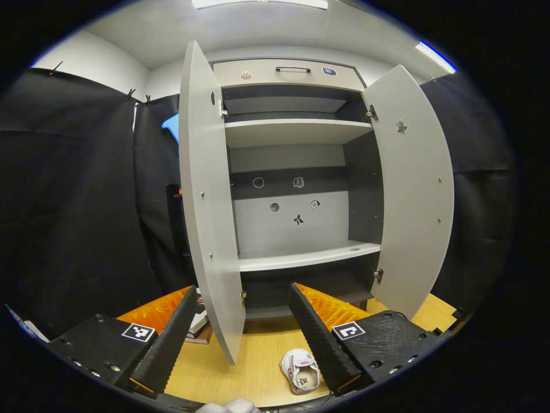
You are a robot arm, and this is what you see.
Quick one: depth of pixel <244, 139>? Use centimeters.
54.9 cm
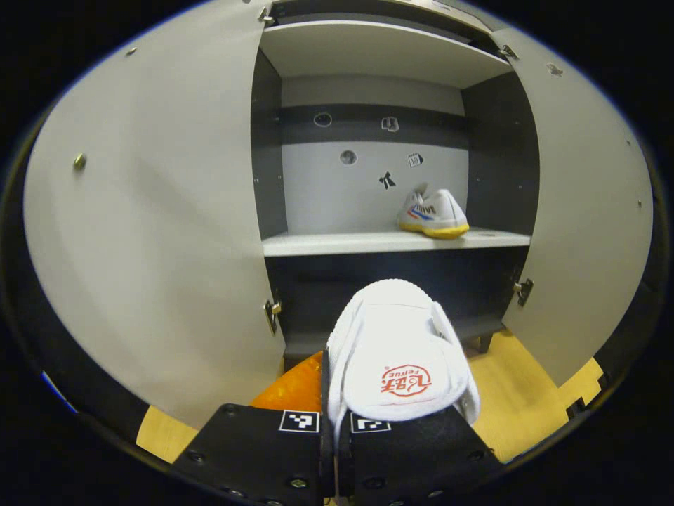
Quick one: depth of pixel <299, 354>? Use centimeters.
31.2 cm
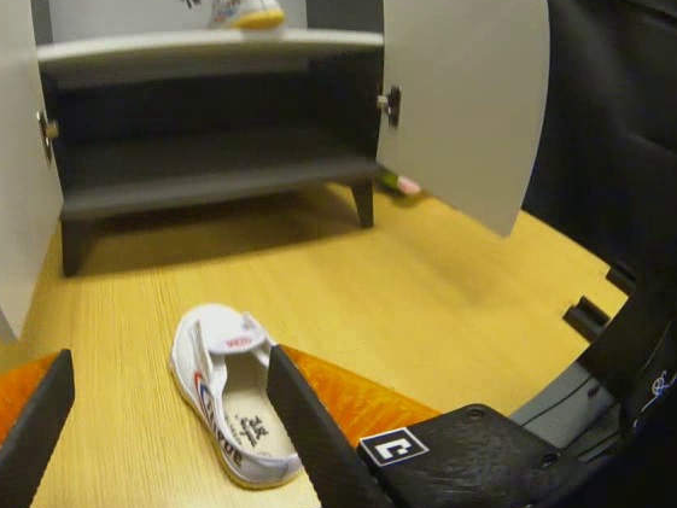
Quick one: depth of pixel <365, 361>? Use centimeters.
37.1 cm
